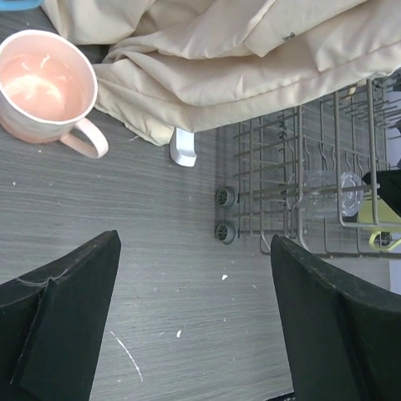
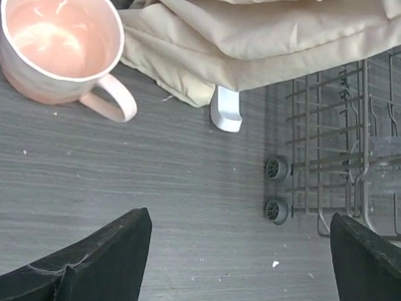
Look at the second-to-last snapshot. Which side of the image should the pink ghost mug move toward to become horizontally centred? right
